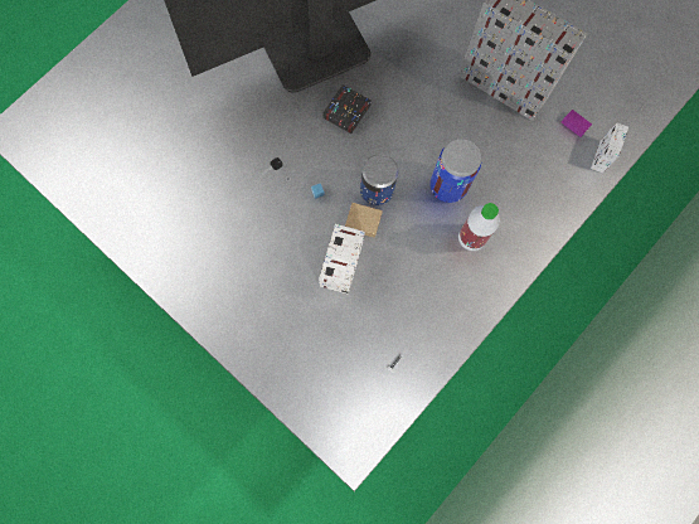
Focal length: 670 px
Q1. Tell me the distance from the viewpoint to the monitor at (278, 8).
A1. By my estimate, the monitor at (278, 8) is 4.5 feet from the camera.

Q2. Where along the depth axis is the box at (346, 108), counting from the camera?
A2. From the lens, the box at (346, 108) is about 4.9 feet away.

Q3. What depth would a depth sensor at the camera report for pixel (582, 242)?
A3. The distance between the lens and pixel (582, 242) is 7.5 feet.

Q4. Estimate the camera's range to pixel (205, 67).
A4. The z-distance from the camera to pixel (205, 67) is 4.7 feet.

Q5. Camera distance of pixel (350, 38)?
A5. Looking through the camera, pixel (350, 38) is about 5.1 feet away.

